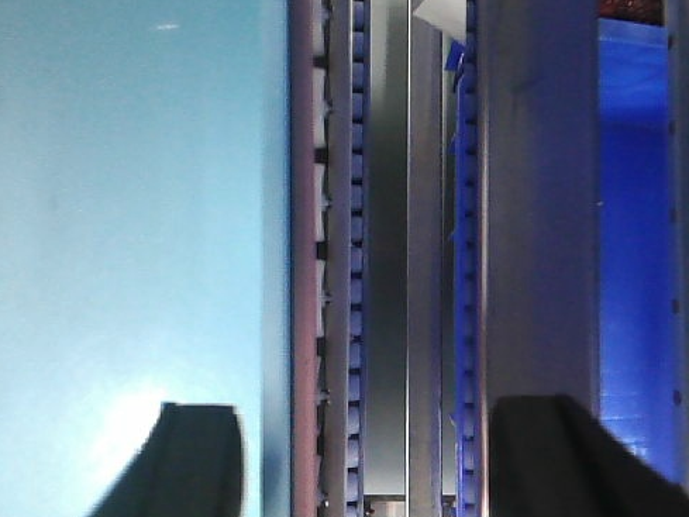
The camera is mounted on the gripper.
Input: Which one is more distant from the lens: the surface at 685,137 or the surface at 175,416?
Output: the surface at 685,137
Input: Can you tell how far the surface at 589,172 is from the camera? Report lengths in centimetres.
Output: 21.9 centimeters
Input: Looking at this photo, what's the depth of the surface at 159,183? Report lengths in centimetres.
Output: 24.2 centimeters
